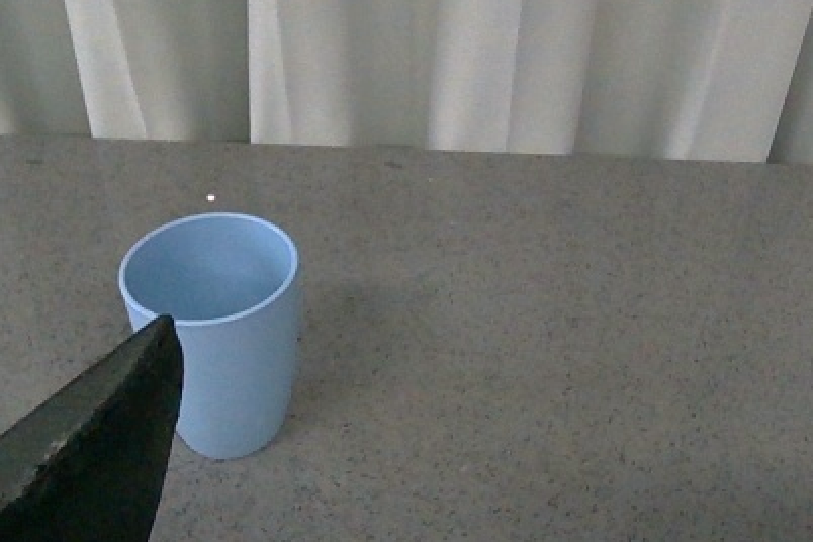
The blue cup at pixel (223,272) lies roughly 33.7cm from the fingertips.
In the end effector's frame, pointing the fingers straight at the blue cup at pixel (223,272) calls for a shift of 11.8cm left and 18.1cm down.
